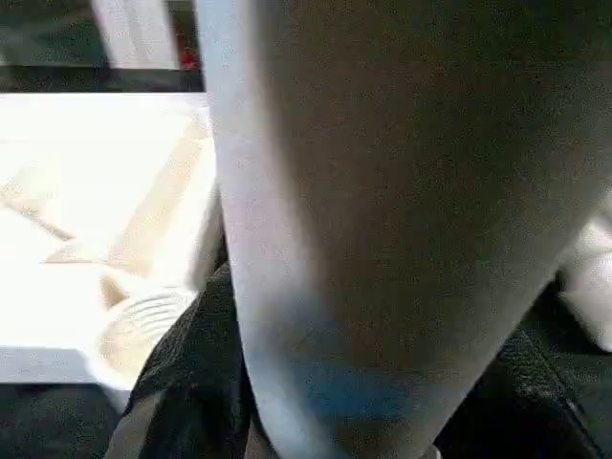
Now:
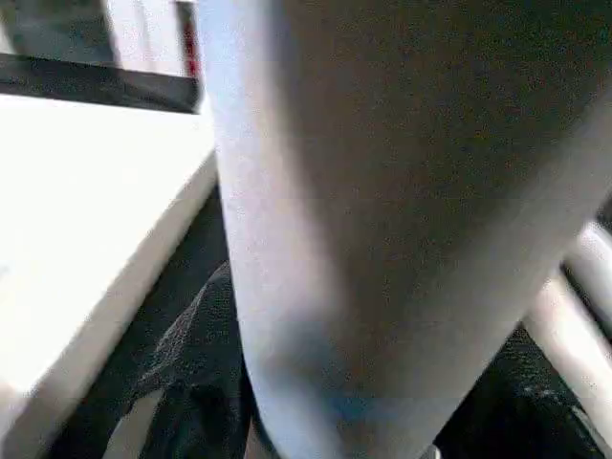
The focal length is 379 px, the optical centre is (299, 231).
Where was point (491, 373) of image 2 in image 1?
on the gripper
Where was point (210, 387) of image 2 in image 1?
on the gripper
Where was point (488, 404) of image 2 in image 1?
on the gripper
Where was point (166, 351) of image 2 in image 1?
on the gripper
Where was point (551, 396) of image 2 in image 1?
on the gripper
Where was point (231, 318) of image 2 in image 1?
on the gripper
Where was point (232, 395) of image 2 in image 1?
on the gripper
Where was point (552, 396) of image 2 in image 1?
on the gripper
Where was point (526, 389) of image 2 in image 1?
on the gripper
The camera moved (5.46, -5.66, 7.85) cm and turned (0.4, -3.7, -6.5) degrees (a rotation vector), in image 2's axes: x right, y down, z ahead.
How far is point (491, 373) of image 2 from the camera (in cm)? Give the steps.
In image 1: it moves with the camera, so can't triangulate
Depth by eye ~ 7.0 cm
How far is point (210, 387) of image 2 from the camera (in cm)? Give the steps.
In image 1: it moves with the camera, so can't triangulate
Depth by eye ~ 6.4 cm
